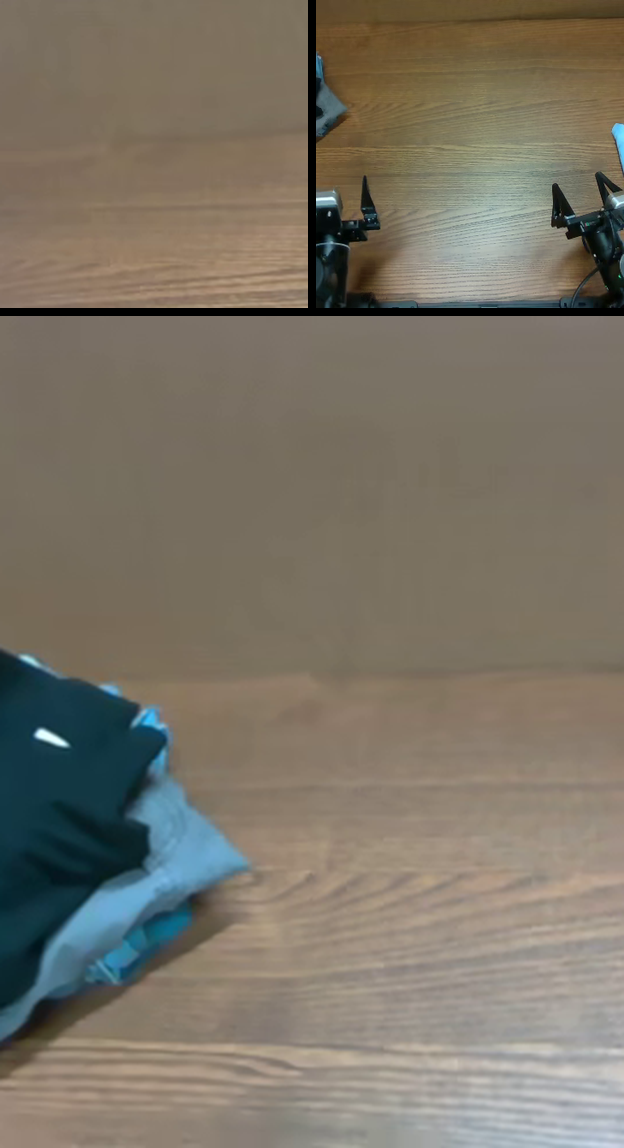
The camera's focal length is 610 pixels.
**Give me the range from the camera to pixel (x=118, y=6).**
about 27.5 in

**Seen from the camera, which is farther off, pixel (x=2, y=68) or pixel (x=299, y=19)?**
pixel (x=2, y=68)

**Estimate, in the real 3D scene, the distance from pixel (x=241, y=109) to pixel (x=307, y=219).**
about 9.0 in

